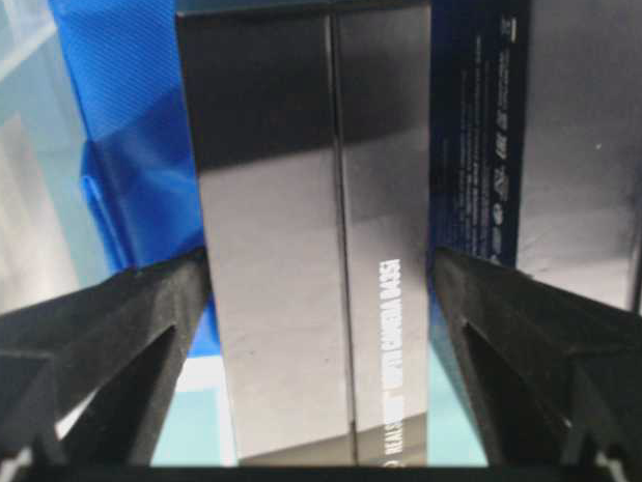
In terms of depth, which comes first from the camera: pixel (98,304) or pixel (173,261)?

Pixel (98,304)

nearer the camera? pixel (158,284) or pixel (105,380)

Pixel (105,380)

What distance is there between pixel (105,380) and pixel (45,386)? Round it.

Approx. 2 centimetres

